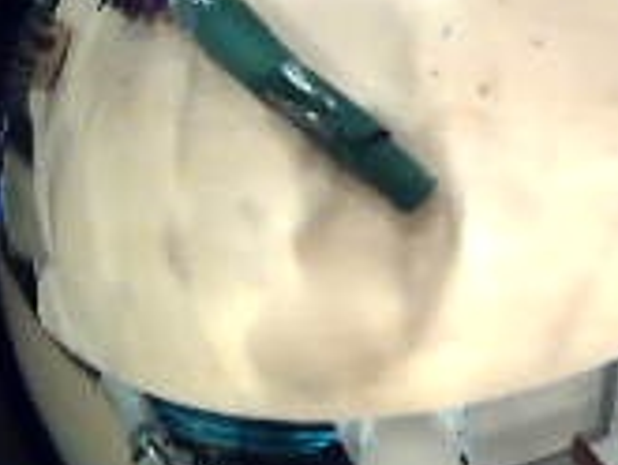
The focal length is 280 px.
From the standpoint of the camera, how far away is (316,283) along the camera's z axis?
8.94 inches

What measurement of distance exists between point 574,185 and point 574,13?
164 mm

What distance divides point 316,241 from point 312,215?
0.062ft

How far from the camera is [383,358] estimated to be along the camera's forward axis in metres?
0.220

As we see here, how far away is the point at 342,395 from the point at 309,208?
0.155 m

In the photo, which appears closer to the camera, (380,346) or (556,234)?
(556,234)

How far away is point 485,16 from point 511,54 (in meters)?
0.039

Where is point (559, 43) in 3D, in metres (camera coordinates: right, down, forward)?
(0.175, -0.159, 0.131)

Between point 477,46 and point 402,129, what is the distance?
0.088 m

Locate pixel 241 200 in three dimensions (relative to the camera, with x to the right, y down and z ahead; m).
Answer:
(-0.053, -0.023, 0.239)

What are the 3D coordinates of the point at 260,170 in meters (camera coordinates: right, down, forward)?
(-0.038, -0.044, 0.230)

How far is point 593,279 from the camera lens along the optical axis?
148 mm

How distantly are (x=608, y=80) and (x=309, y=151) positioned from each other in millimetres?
259

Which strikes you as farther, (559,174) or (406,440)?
(406,440)

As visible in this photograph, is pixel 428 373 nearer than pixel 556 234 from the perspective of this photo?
No

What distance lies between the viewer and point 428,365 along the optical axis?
209mm

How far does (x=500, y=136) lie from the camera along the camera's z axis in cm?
16.3

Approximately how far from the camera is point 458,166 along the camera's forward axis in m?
0.177

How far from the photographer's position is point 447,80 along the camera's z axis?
172mm

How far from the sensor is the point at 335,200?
212 millimetres

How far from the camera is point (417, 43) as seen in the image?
0.176 meters
